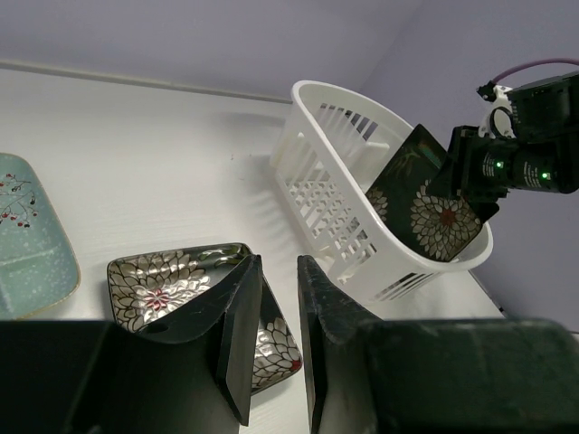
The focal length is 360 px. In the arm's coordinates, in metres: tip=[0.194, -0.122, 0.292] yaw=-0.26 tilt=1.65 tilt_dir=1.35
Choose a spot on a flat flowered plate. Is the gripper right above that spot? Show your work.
Flat flowered plate: at (154, 289)
Where the gripper would land: (150, 424)
Error right in the picture ~ -0.033 m
Error up in the picture ~ 0.133 m
Picture right, in the arm's axes = (cos(yaw), sin(yaw)) = (cos(-0.26), sin(-0.26)) = (0.966, -0.257)
Picture up, in the arm's axes = (-sin(yaw), cos(yaw)) = (0.257, 0.966)
Move = error right * picture right + error up * picture up = -0.033 * (0.966, -0.257) + 0.133 * (0.257, 0.966) = (0.002, 0.137) m
Goal = tip + move = (0.194, -0.122) + (0.002, 0.137) = (0.196, 0.015) m
Length of the move = sqrt(0.002**2 + 0.137**2) = 0.137 m
Lined up (within 0.02 m)? 0.137 >= 0.02, so no
